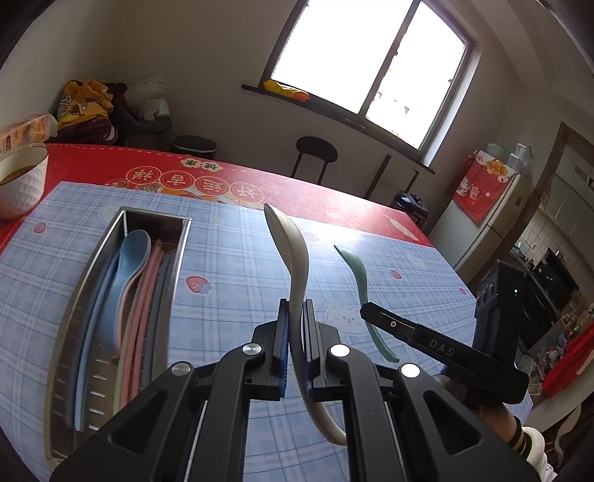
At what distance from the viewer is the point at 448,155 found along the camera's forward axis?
4.948ft

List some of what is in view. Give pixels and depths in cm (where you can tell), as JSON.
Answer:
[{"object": "light-blue spoon", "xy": [126, 267], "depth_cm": 18.7}, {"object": "cream spoon", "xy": [293, 255], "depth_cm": 12.2}, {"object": "steel utensil tray", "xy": [68, 353]}]

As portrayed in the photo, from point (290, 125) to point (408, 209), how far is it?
85.6 cm

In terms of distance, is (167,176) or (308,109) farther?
(308,109)

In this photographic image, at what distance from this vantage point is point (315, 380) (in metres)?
0.065

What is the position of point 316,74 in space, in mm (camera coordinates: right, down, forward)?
(116, -990, 1111)

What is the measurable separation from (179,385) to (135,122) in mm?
995

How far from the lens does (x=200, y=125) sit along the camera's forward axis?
100.8cm

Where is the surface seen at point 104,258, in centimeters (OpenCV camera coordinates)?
(-19.8, 1.7, 17.6)

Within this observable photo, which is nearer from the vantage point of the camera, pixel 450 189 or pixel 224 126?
pixel 224 126

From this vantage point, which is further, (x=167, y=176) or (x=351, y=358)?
(x=167, y=176)

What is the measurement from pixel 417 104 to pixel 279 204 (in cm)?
163.6

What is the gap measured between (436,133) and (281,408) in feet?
6.675

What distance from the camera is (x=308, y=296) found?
0.285m

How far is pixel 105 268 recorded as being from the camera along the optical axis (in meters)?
0.179

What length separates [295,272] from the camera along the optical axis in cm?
12.1

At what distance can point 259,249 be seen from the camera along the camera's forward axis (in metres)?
0.321

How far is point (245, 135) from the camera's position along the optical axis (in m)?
1.119
